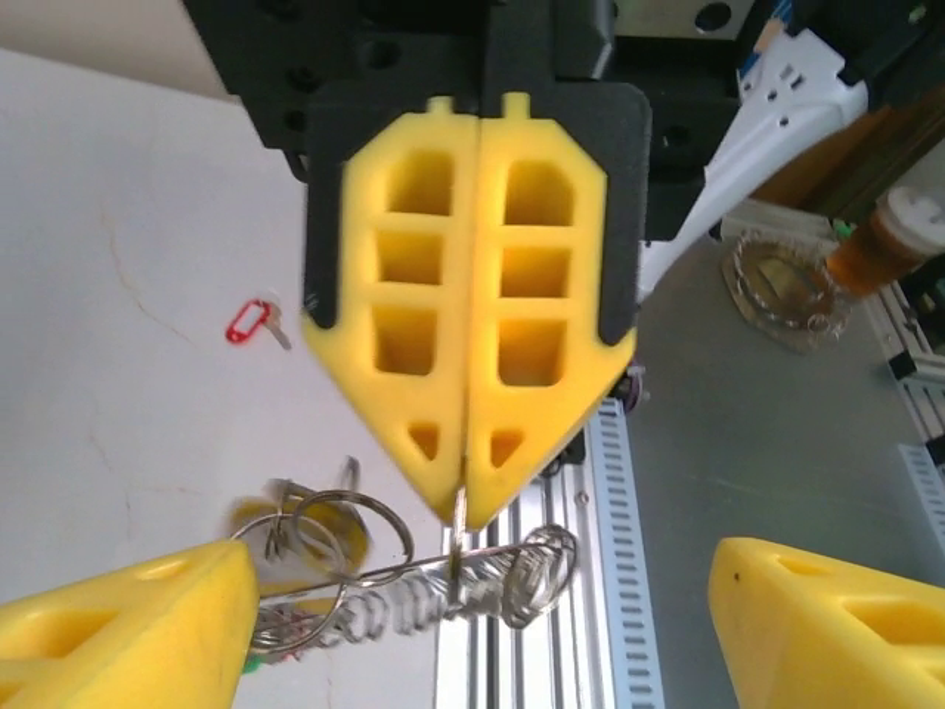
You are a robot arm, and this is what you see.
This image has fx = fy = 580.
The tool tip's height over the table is 35.3cm.
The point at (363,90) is 39.2cm above the table.
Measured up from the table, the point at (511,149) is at 39.5cm.
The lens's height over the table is 44.6cm.
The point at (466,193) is 38.9cm above the table.
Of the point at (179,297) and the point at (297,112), the point at (297,112) is higher.
